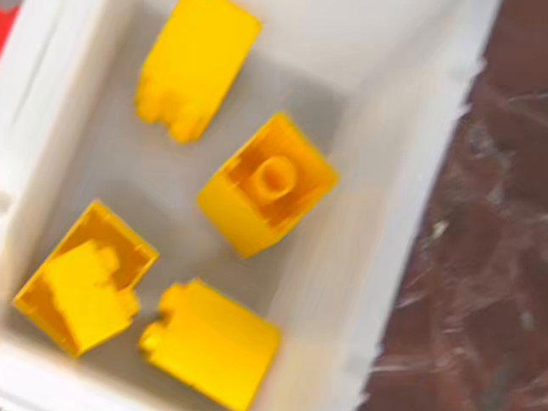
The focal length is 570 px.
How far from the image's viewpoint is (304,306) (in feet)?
0.705

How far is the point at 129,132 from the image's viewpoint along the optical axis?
0.807 ft

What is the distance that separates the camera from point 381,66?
25.6 centimetres

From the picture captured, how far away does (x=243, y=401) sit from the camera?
0.207 metres

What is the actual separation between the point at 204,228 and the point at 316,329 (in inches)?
2.89

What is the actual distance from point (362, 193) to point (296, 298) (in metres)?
0.043

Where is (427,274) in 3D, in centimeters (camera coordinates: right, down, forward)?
(6.2, 3.0, 28.0)

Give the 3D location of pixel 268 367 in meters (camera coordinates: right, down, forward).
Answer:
(-0.003, 0.057, 0.219)

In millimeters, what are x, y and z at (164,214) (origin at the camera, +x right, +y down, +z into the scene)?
(-46, 3, 244)

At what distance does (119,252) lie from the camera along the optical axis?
21.6 cm

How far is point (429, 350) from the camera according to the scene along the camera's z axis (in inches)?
10.73

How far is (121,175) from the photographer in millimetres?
241

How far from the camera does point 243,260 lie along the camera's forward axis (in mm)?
250

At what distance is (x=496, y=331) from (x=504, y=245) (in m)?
0.036

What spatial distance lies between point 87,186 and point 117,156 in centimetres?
1.8

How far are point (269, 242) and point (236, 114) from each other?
6.9 cm

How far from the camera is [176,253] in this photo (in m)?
0.242

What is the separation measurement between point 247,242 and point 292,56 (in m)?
0.079
